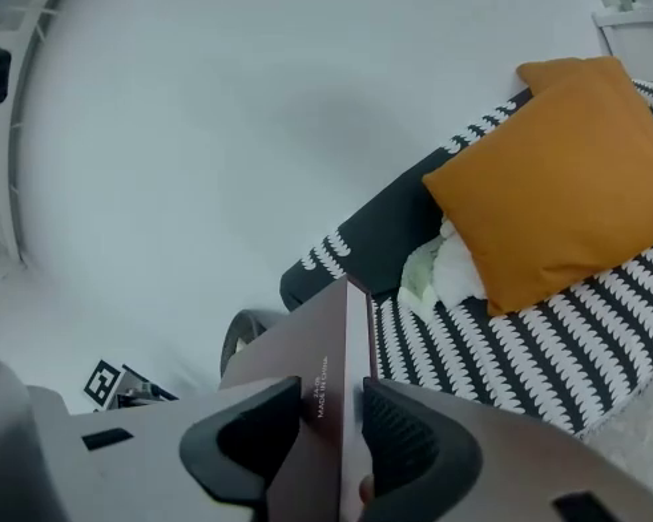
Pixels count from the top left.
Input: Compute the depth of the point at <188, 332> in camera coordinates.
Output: It's about 1066 mm away.
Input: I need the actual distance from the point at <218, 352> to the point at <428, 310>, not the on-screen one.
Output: My estimate is 1253 mm.
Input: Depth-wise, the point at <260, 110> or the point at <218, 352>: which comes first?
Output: The point at <260, 110>, it seems.
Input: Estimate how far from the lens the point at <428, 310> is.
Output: Depth: 494 mm.
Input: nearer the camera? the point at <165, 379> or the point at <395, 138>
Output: The point at <395, 138>, it seems.
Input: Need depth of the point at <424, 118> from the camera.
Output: Around 527 mm.
